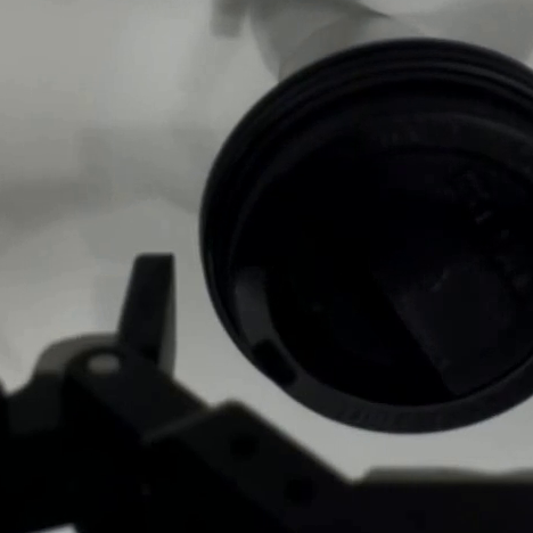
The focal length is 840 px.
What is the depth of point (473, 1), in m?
0.23
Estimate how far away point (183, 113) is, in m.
0.25
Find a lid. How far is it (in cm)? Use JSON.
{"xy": [407, 227], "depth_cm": 15.2}
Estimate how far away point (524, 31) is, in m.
0.23
